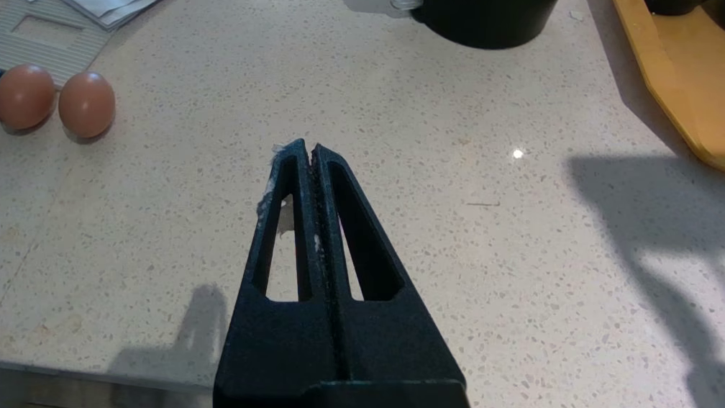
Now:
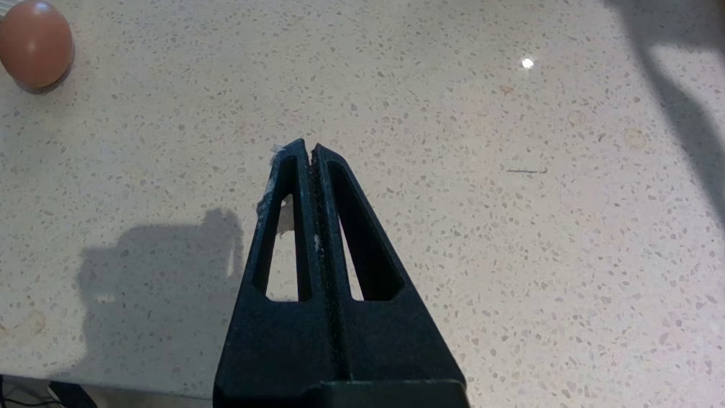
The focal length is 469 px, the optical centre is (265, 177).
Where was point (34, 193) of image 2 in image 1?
[77, 220]
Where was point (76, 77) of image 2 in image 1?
[115, 131]
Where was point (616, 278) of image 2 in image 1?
[562, 289]
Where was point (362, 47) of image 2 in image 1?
[346, 110]
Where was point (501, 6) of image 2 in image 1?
[457, 79]
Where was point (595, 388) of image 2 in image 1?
[550, 379]
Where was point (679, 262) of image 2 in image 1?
[614, 276]
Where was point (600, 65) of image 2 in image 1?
[539, 124]
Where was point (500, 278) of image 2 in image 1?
[464, 289]
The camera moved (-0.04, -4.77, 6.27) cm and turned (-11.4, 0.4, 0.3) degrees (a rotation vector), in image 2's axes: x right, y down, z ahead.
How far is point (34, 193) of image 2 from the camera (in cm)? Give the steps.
Match in image 1: (77, 220)
Lens distortion: small
Corrected for the turn = (77, 220) rotated by (11.4, -0.4, -0.3) degrees = (73, 127)
Shift in y = 127 - 193 = -66 px
Pixels from centre = 127 - 177 = -50 px
Depth = (focal length * move down - pixels from centre * move ahead) / shift = (469 * (-4.77) - (-50) * 6.27) / (-66) = (-2237.13 - (-313.5)) / (-66) = -1923.63 / (-66) = 29.1 cm
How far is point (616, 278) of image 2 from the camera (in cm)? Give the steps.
Match in image 1: (562, 289)
Lens distortion: small
Corrected for the turn = (562, 289) rotated by (11.4, -0.4, -0.3) degrees = (550, 192)
Shift in y = 192 - 278 = -86 px
Pixels from centre = 192 - 177 = 15 px
Depth = (focal length * move down - pixels from centre * move ahead) / shift = (469 * (-4.77) - 15 * 6.27) / (-86) = (-2237.13 - 94.05) / (-86) = -2331.18 / (-86) = 27.1 cm
